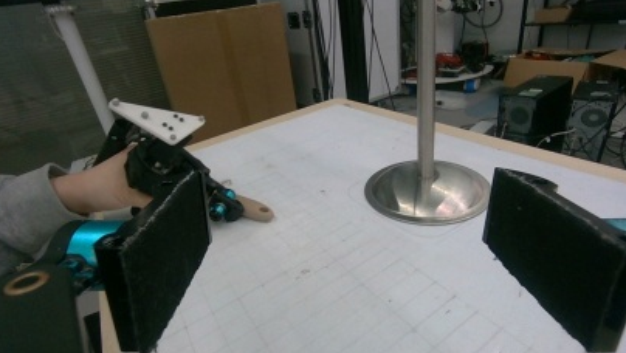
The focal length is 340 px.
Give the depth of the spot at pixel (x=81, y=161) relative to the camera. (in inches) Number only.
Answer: 95.9
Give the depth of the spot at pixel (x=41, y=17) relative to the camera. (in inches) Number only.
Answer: 89.9
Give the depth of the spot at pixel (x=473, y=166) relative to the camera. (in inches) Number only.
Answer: 17.6
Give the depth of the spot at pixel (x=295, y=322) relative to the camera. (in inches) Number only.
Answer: 10.6
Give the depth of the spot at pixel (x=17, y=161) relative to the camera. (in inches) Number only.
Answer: 97.0
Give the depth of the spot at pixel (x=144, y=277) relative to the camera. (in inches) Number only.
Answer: 2.5
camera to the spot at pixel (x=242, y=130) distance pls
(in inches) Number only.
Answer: 28.0
